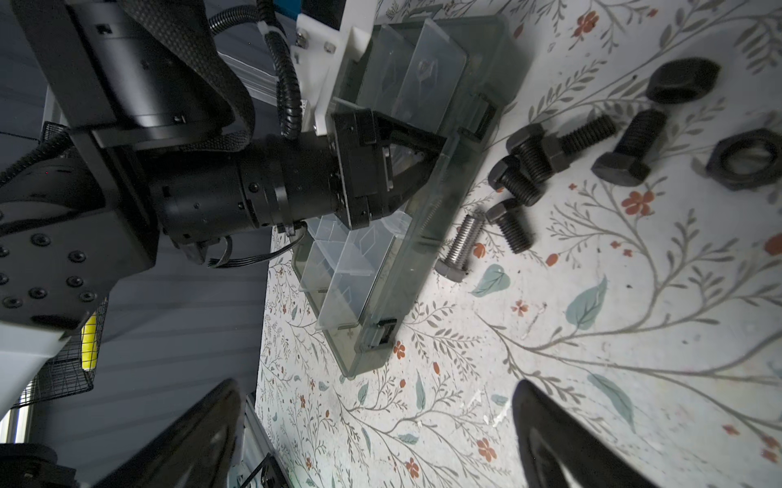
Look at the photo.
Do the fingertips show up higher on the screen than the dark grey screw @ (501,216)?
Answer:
No.
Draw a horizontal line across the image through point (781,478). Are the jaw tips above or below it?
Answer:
Above.
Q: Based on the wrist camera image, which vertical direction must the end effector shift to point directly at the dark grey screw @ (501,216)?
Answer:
up
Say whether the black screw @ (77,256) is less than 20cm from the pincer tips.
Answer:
Yes.
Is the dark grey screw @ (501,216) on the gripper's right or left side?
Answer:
right
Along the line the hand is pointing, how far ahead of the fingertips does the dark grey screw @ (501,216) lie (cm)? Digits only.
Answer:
11.1
